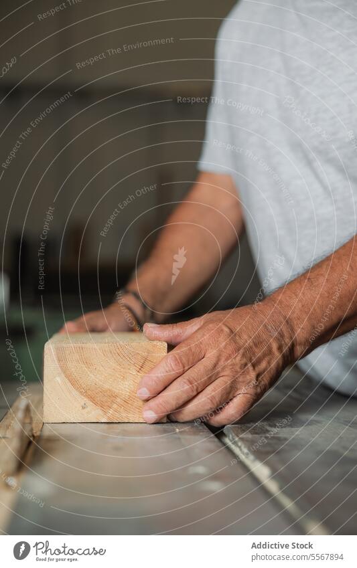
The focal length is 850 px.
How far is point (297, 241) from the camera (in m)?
1.40
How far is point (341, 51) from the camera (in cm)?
132.9
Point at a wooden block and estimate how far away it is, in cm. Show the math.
Pixel: (97, 376)
Opposite edges: (43, 396), (167, 349)
Size in pixels = √((167 - 43)² + (396 - 349)²) = 133 px
Physical size ≈ 15.0 cm
Distance = focal length · physical size / size in pixels = 850 · 15.0 / 133 = 95.9 cm
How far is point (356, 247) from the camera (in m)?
1.05
